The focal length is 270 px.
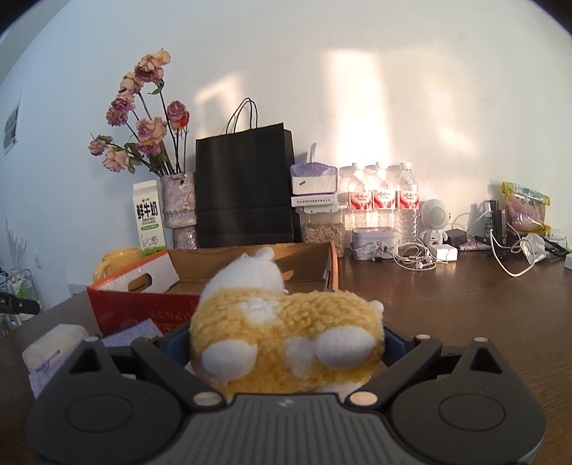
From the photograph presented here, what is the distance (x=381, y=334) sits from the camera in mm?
102

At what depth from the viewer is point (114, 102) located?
469 millimetres

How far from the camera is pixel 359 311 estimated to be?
10.2 cm

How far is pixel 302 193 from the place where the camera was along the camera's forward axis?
1.886 ft

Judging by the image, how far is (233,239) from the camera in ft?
2.19

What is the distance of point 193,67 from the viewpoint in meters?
0.67

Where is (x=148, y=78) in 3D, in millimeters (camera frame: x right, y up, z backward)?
(-304, 396, -426)

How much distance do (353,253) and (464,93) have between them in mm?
593

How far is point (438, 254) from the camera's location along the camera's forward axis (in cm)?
51.7

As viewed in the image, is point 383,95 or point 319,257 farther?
point 383,95

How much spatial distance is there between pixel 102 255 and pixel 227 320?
1.14 m

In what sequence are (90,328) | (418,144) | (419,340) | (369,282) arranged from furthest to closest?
(418,144) > (369,282) > (90,328) > (419,340)

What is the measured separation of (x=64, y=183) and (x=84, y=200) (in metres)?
0.21

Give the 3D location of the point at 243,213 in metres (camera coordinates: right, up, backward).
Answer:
(-0.105, 0.112, -0.646)

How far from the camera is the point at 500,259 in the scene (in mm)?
489

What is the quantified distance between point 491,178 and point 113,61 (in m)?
1.48

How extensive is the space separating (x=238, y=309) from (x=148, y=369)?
4.4 centimetres

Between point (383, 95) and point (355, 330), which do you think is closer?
point (355, 330)

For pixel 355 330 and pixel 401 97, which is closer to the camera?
pixel 355 330

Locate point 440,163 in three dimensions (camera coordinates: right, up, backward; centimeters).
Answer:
(42.2, 26.0, -61.0)

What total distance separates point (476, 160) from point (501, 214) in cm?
17.0

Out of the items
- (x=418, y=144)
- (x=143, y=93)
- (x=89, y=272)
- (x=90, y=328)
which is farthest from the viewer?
(x=89, y=272)

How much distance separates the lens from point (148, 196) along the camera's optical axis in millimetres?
635
